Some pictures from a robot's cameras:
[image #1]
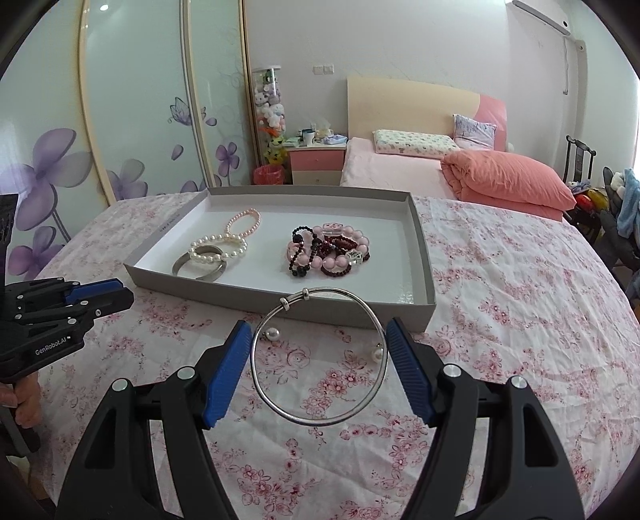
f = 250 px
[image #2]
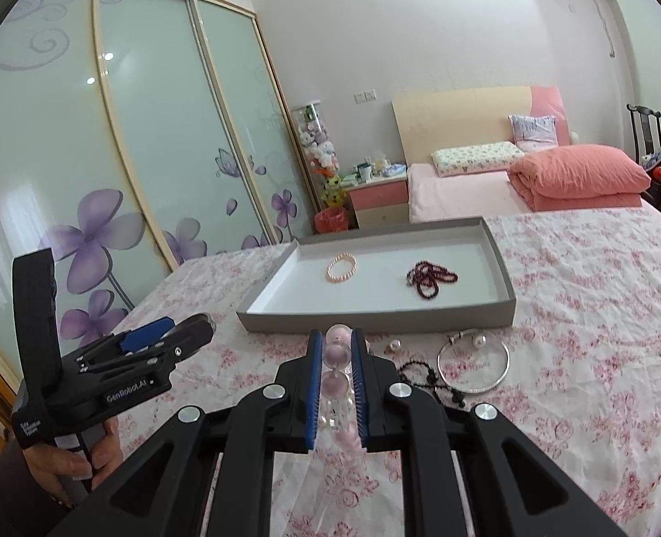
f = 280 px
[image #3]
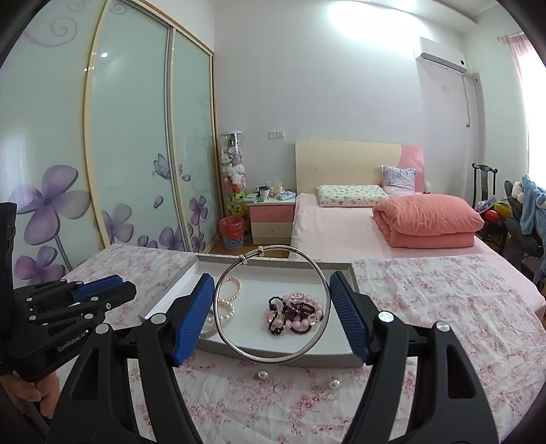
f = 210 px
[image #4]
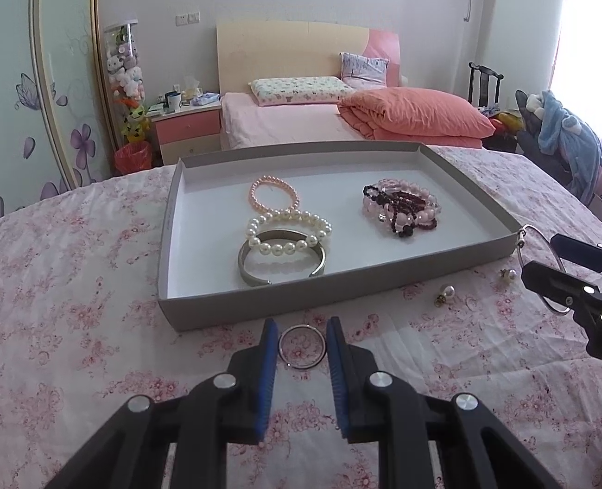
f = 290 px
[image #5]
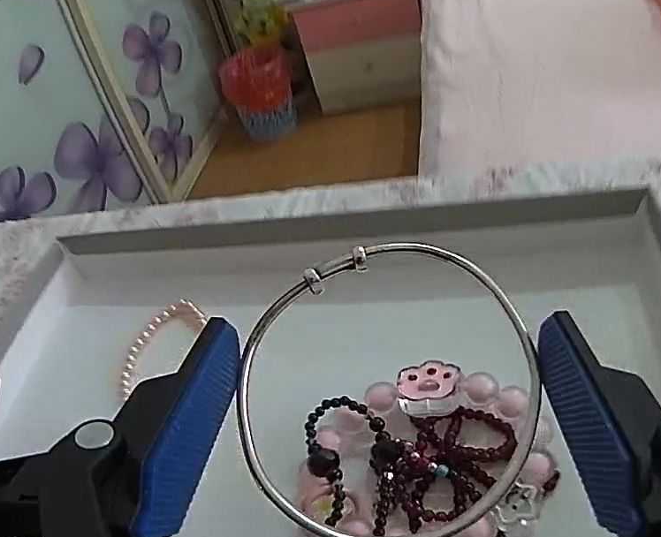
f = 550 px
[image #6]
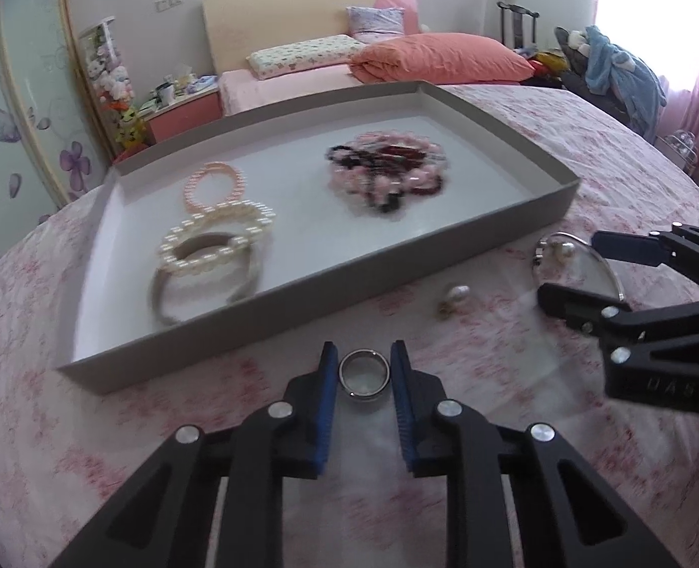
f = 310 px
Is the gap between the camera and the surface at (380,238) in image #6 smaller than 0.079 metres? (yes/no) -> No
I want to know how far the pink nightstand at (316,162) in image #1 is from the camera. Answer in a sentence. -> The distance from the camera to the pink nightstand at (316,162) in image #1 is 1.86 metres.
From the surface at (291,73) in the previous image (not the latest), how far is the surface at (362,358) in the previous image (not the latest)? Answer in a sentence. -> Taking depth into account, the surface at (291,73) in the previous image (not the latest) and the surface at (362,358) in the previous image (not the latest) are 1.92 metres apart.
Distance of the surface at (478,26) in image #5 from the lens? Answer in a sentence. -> The surface at (478,26) in image #5 appears at a camera distance of 1.18 metres.
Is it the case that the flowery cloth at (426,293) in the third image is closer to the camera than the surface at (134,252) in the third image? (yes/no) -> Yes
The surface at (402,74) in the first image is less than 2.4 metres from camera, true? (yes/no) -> Yes
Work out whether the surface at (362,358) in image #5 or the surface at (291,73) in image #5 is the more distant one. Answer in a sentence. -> In terms of distance to the camera, between the surface at (362,358) in image #5 and the surface at (291,73) in image #5 the larger belongs to the surface at (291,73) in image #5.
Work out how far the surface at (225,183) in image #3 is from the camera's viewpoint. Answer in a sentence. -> The camera is separated from the surface at (225,183) in image #3 by 2.20 metres.
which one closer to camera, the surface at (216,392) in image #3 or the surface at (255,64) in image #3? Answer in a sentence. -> Looking at the surface at (216,392) in image #3 and the surface at (255,64) in image #3, the camera sits closer to the surface at (216,392) in image #3.
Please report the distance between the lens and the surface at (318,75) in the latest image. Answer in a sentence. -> The surface at (318,75) in the latest image lies at roughly 1.27 metres from the camera.
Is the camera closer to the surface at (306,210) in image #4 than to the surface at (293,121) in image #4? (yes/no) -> Yes
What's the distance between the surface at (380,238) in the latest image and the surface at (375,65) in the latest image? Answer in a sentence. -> The surface at (375,65) in the latest image lies at a distance from the surface at (380,238) in the latest image of about 1.29 metres.
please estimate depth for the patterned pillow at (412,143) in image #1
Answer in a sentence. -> From the look of it, the patterned pillow at (412,143) in image #1 is 1.53 metres from the camera.
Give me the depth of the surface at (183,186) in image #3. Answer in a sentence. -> The surface at (183,186) in image #3 sits 1.64 metres from the camera.
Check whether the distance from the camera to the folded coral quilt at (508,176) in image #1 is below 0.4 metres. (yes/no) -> No
